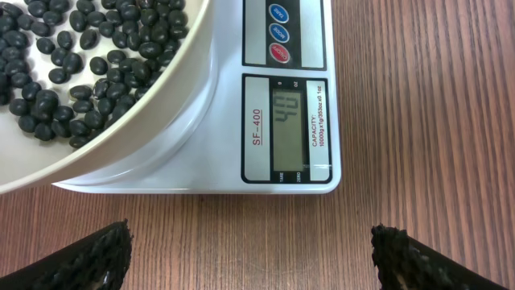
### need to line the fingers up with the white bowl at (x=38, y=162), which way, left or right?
Left

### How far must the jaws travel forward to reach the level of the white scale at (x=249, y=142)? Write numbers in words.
Seven centimetres

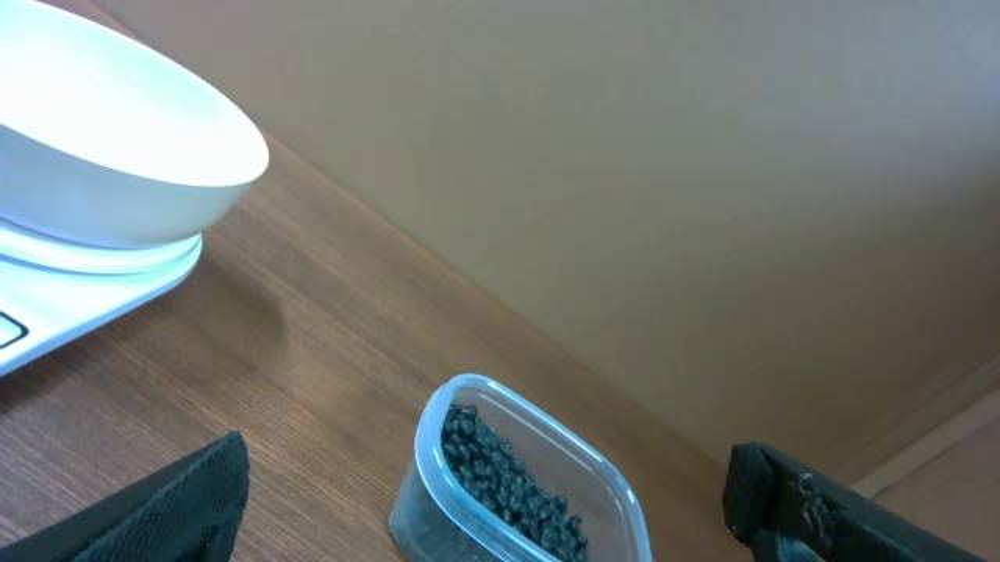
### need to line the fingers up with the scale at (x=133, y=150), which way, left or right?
Left

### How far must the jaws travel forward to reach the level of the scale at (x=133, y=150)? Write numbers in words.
Twenty-seven centimetres

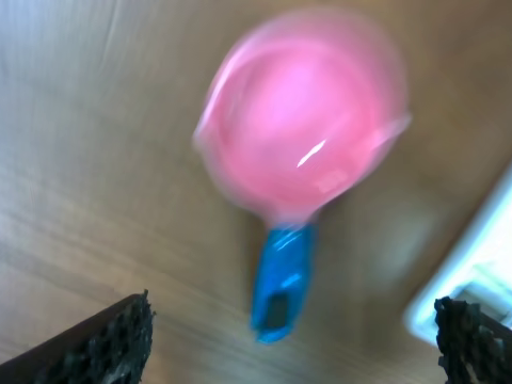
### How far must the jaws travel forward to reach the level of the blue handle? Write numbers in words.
Six centimetres

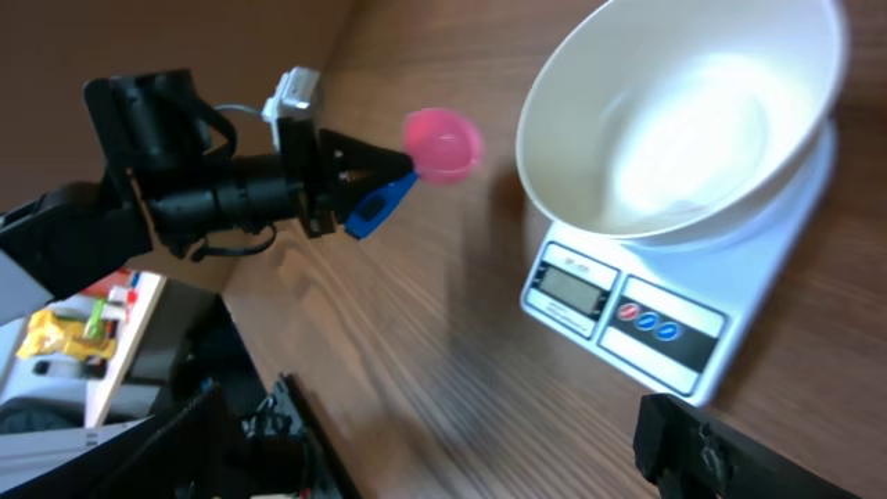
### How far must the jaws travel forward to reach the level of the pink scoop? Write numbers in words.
Thirty-three centimetres

